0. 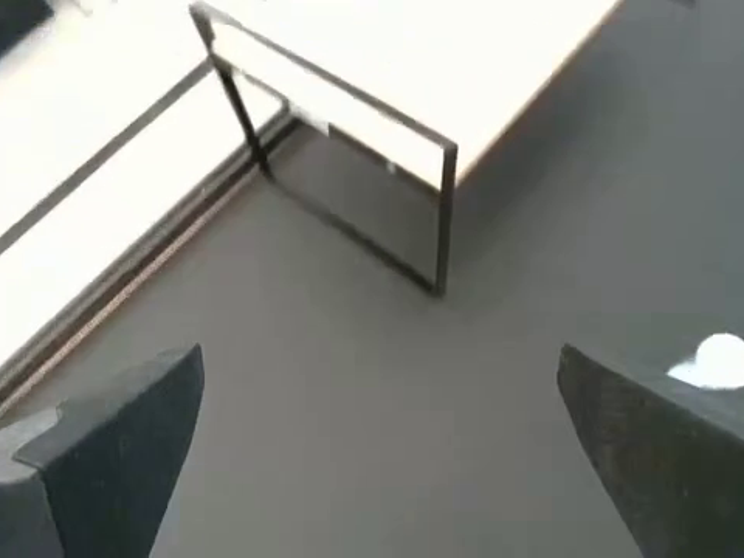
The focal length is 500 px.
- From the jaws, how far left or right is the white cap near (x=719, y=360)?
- right 21.5 cm
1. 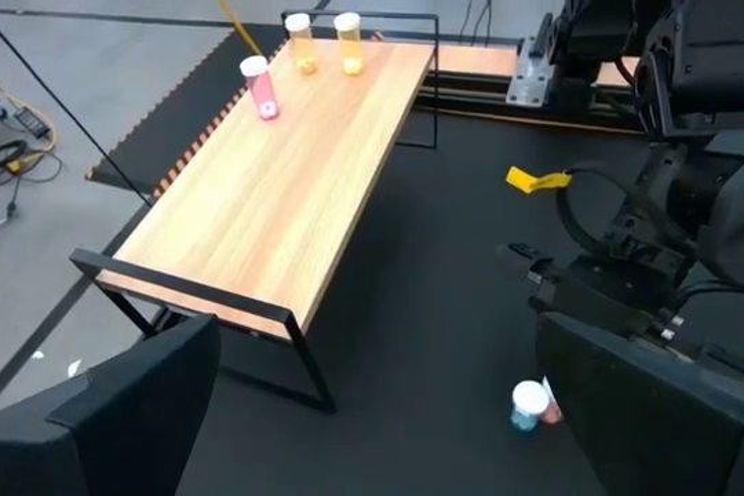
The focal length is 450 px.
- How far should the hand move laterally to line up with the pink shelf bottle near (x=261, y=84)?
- left 9.6 cm
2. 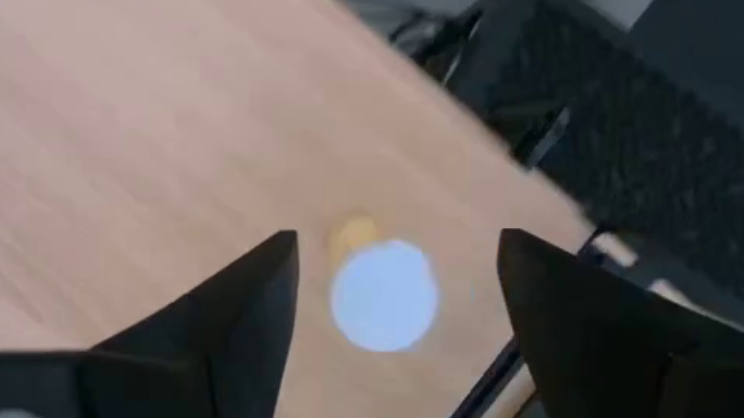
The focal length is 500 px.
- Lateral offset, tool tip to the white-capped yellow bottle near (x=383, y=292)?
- left 0.2 cm
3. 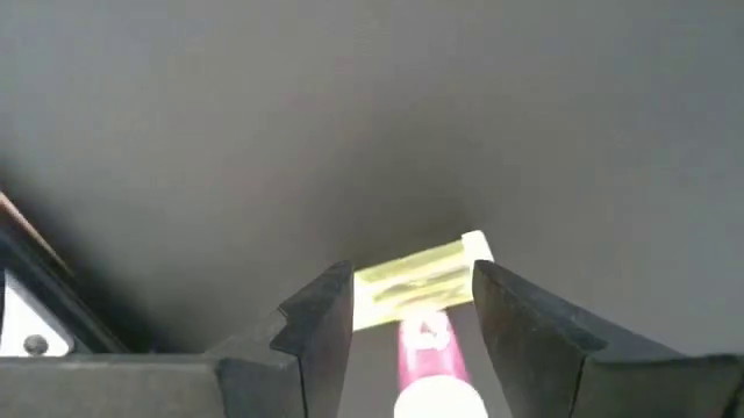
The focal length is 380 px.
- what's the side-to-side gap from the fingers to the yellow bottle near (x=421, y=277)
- right 0.7 cm
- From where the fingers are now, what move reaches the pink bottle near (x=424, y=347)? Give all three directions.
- right 0.6 cm, then down 2.9 cm, then forward 0.5 cm
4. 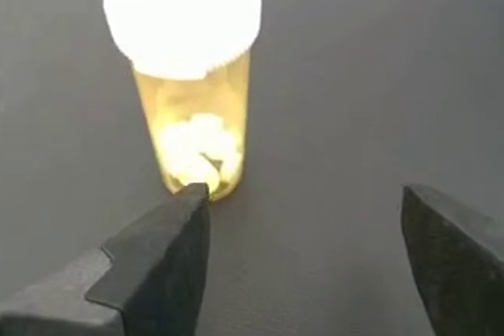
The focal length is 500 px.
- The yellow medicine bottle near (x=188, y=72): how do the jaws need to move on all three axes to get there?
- left 2.2 cm, then up 3.2 cm, then back 0.5 cm
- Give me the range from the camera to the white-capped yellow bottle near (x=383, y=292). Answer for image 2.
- around 12.3 cm
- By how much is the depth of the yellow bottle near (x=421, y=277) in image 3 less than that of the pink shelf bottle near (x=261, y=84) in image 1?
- 31.4 cm
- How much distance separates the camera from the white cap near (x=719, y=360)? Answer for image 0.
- around 28.9 cm
